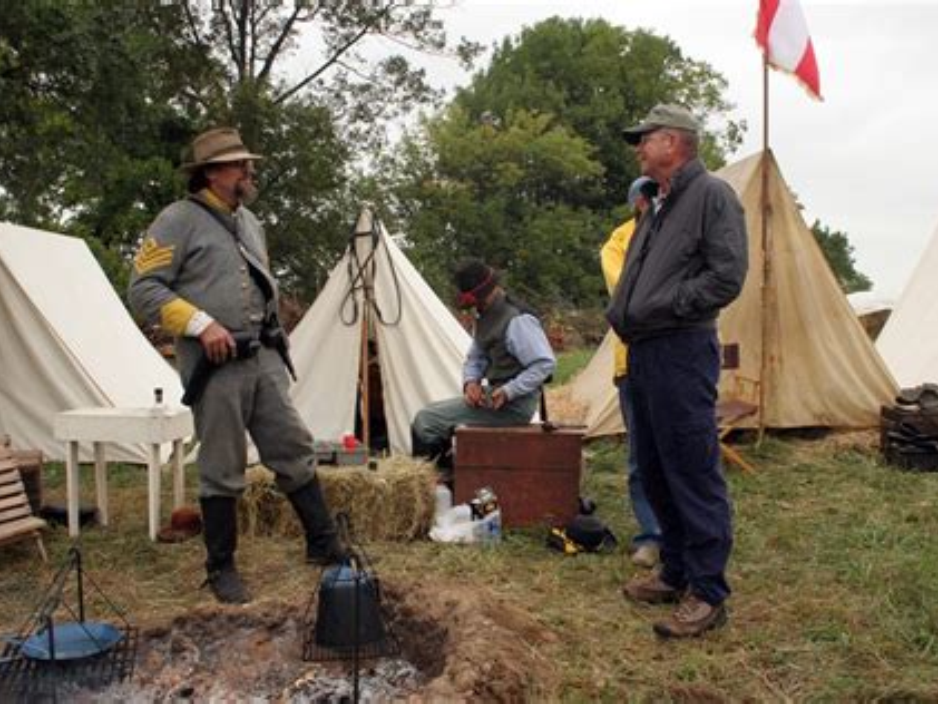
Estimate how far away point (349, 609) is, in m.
2.820
